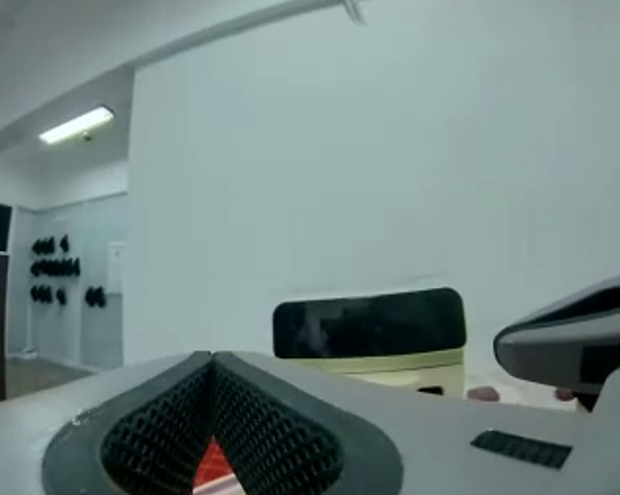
Estimate depth: the toaster oven at (371, 330). Report lengths in m.
0.387
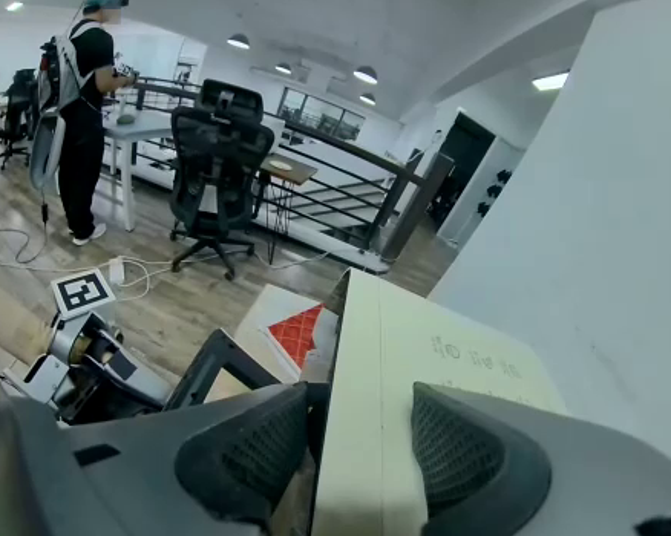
Estimate depth: the casing at (368, 392). Report lengths in m.
0.103
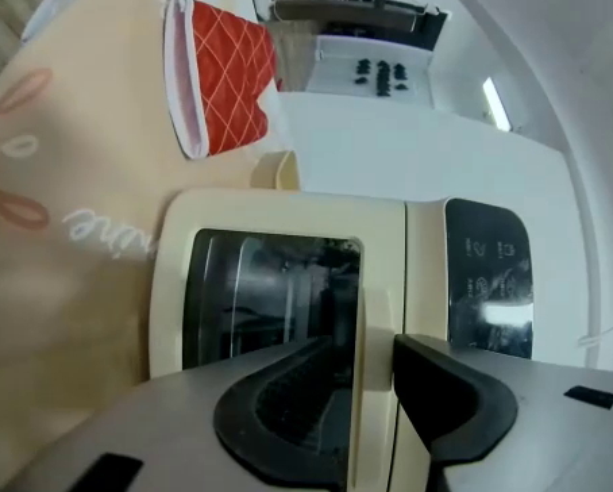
Estimate depth: the spot at (280, 223). Report lengths in m.
0.120
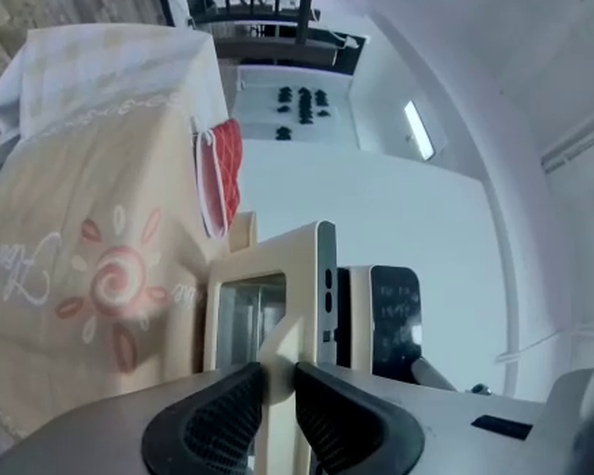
Estimate depth: the spot at (390, 342). Report lengths in m.
0.207
